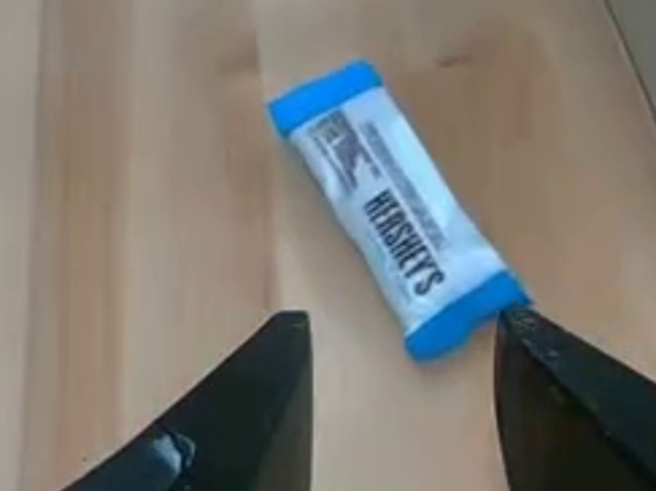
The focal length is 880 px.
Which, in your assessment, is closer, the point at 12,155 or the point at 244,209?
the point at 244,209

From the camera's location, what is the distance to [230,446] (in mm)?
71

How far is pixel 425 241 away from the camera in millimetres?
223

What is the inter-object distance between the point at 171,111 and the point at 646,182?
5.68 inches

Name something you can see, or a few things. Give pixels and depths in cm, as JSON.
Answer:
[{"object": "candy", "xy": [390, 214], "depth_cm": 22.9}]

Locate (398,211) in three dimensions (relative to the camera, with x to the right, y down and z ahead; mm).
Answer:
(18, -9, 229)

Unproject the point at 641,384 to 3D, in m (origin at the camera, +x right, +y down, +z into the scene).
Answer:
(0.030, 0.013, 0.085)

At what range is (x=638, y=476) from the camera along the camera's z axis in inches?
2.74

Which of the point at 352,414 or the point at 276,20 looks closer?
the point at 352,414

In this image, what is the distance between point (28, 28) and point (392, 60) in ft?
0.429

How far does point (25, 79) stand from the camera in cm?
29.3

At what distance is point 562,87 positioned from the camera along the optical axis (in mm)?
263

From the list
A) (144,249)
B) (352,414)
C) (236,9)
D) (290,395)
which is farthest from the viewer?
(236,9)

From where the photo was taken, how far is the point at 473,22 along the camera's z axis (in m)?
0.281

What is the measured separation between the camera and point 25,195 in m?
0.266

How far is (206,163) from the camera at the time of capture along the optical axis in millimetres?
264

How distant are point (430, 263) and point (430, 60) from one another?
0.083m

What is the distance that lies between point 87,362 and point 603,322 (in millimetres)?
133
